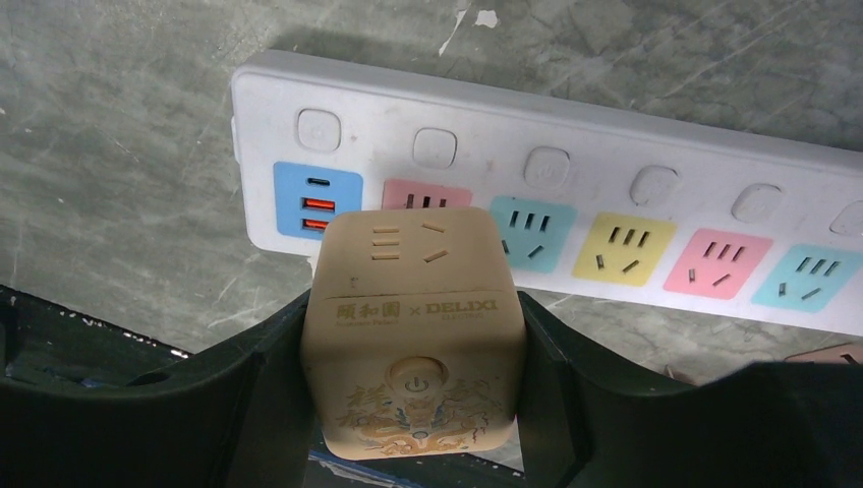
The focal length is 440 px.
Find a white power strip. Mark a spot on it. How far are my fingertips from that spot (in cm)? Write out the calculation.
Where the fingertips would meet: pixel (422, 297), depth ≈ 14.9 cm
White power strip: pixel (660, 212), depth ≈ 17.2 cm
Ahead = object depth - fingertip depth = 17.2 - 14.9 = 2.3 cm
Right of the fingertips ≈ 9.3 cm
Down from the fingertips ≈ -3.0 cm
Straight-line distance = √(ahead² + right² + down²) = √(2.3² + 9.3² + (-3.0)²) = 10.0 cm
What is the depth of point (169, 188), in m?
0.21
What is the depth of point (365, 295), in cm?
11.2
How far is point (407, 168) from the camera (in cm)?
16.5
